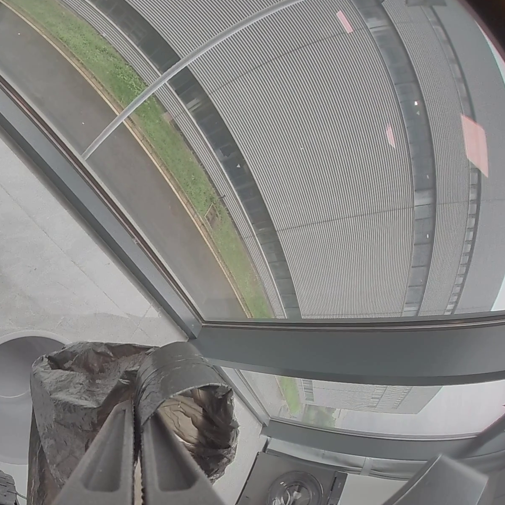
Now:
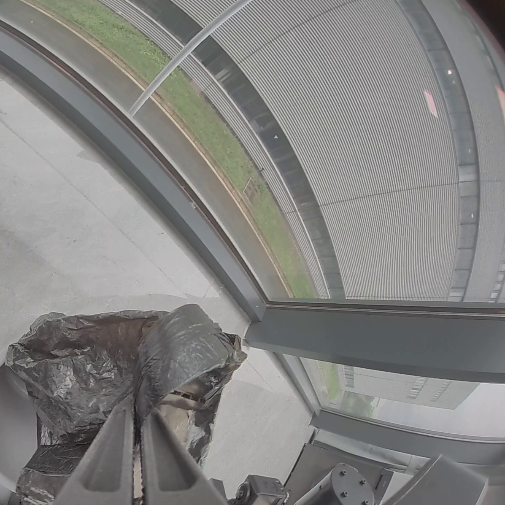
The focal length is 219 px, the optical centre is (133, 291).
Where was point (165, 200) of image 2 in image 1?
[111, 237]
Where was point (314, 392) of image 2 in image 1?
[260, 403]
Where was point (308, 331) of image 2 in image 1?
[236, 346]
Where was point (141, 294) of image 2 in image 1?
[88, 314]
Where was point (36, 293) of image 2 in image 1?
[3, 310]
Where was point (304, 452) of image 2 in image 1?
[258, 460]
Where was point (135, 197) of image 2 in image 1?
[87, 234]
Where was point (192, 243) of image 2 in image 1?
[134, 272]
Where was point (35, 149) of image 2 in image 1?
[7, 191]
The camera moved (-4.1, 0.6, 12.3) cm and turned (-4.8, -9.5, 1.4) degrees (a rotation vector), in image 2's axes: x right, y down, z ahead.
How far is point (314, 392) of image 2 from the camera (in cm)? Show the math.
In image 1: (260, 403)
Lens distortion: too large to triangulate
Estimated depth ≈ 112.0 cm
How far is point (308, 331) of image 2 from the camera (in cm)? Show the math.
In image 1: (236, 346)
Lens distortion: too large to triangulate
Estimated depth ≈ 54.4 cm
